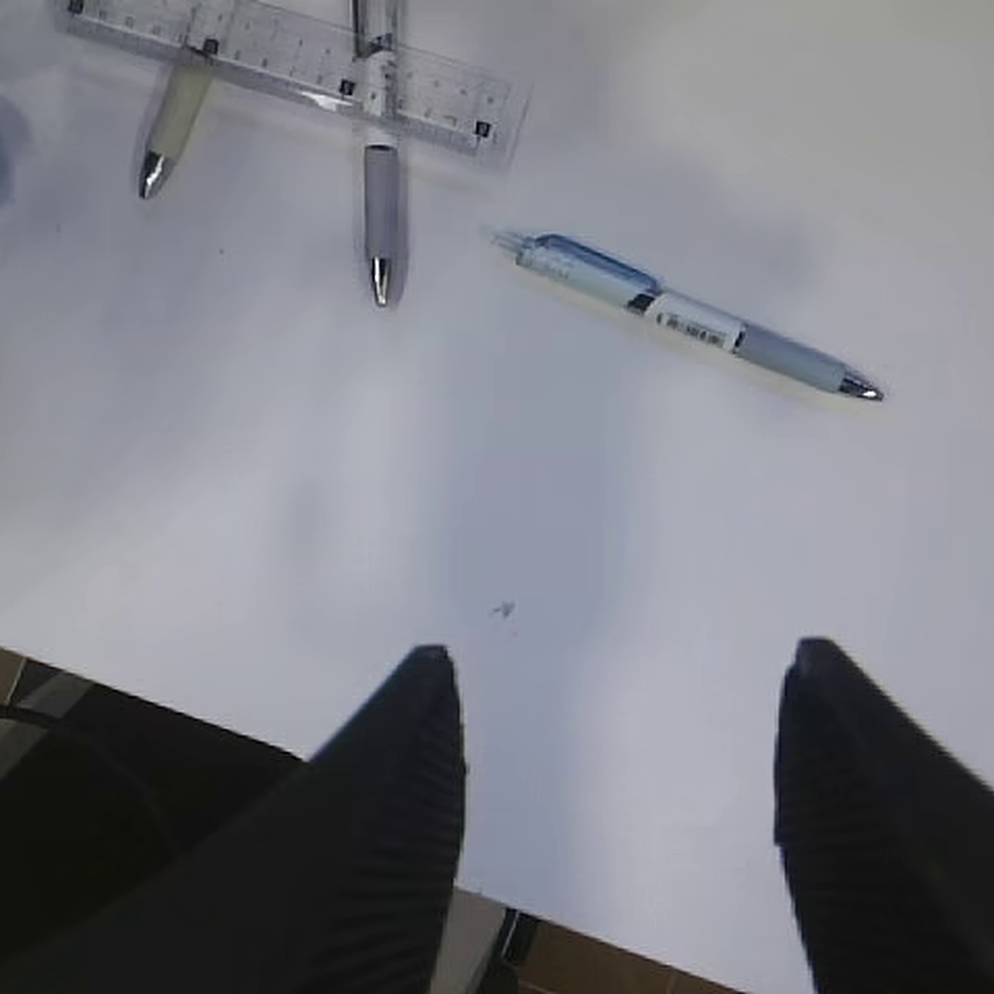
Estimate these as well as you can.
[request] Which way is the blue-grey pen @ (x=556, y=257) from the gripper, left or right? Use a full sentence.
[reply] Relative to my fingers, the blue-grey pen @ (x=556, y=257) is on my left.
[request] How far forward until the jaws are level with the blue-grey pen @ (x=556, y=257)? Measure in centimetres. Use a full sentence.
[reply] Looking down the gripper's axis, the fingertips are behind the blue-grey pen @ (x=556, y=257) by 25.6 centimetres.
